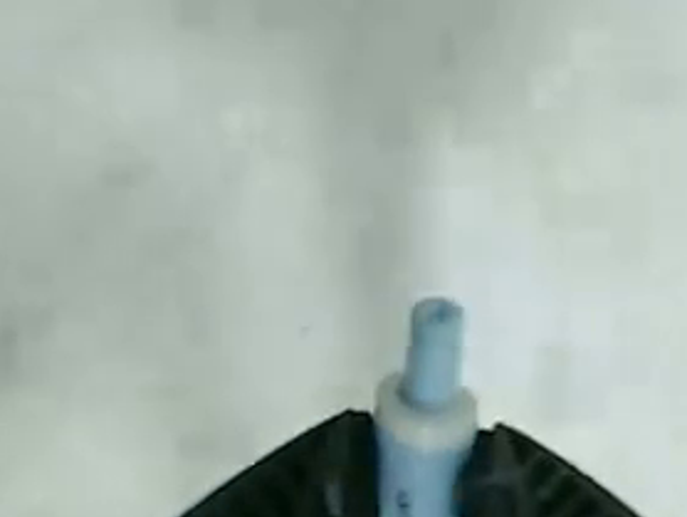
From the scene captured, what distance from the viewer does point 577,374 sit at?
16.6 cm

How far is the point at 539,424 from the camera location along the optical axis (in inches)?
6.70

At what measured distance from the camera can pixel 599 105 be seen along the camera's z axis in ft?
0.49

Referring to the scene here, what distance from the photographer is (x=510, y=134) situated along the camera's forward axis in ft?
0.50

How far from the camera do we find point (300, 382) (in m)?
0.17

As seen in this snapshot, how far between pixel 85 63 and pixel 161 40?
0.01 m

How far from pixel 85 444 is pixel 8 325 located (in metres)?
0.02

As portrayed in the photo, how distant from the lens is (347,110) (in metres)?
0.15

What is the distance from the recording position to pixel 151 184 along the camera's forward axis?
0.530ft

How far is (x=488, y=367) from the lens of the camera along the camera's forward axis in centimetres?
16.7

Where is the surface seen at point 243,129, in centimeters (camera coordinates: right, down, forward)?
(-1.4, -1.8, 15.6)

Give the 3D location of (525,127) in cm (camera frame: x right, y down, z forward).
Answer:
(2.5, -1.8, 15.1)

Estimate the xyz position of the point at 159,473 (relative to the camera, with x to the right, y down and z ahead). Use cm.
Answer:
(-2.9, 3.5, 18.2)

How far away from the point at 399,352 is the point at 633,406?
0.122ft

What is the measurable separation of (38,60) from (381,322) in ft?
0.19

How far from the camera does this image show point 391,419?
0.417ft

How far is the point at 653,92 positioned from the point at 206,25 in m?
0.06
